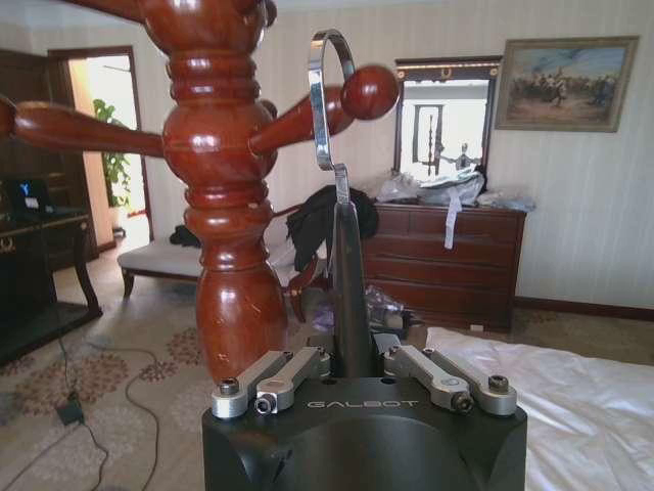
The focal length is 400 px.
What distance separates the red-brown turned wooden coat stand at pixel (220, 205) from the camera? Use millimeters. 313 millimeters
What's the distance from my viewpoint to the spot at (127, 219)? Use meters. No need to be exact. 5.51 meters
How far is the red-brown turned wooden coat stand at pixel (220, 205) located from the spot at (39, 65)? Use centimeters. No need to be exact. 460 centimeters
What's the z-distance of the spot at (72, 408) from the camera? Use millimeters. 2023 millimeters
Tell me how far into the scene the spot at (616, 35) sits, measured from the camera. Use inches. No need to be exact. 106 inches
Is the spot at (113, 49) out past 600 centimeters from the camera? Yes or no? No
